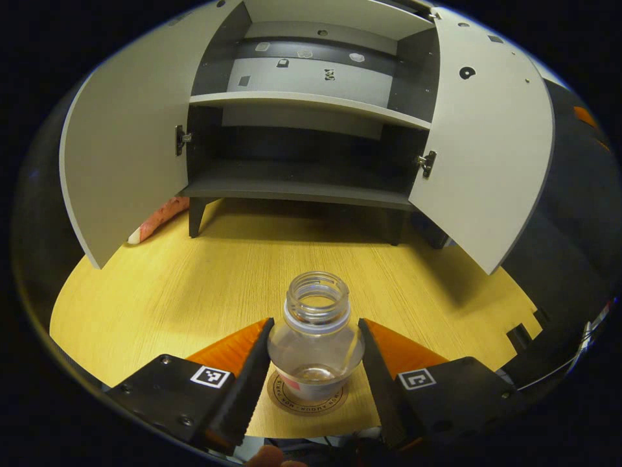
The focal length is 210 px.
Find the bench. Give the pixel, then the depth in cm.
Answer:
[177,292], 27.1 cm

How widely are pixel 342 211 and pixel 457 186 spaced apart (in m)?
0.34

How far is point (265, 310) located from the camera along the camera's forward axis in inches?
10.82

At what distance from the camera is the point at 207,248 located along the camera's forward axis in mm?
371

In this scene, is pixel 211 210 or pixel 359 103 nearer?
pixel 359 103

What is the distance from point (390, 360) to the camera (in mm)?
85

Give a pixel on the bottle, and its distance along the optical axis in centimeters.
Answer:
(315, 347), 10.0 centimeters

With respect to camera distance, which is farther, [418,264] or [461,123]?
[418,264]

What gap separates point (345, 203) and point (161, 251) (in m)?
0.38

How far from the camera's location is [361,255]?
1.336ft

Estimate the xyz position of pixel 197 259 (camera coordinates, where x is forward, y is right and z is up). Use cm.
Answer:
(34.0, -20.9, -5.4)

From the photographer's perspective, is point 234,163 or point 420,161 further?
point 234,163

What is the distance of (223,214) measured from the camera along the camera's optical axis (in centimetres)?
48.1

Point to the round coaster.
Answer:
[308, 403]

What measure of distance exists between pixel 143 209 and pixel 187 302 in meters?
0.17

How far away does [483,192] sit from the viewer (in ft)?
0.67

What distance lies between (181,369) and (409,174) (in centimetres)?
47.3

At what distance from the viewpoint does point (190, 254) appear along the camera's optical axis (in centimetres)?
34.8

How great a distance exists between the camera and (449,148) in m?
0.26

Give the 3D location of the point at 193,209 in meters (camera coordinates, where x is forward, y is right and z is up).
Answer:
(0.364, -0.235, 0.054)

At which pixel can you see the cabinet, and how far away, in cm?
(300, 188), 36.8 cm
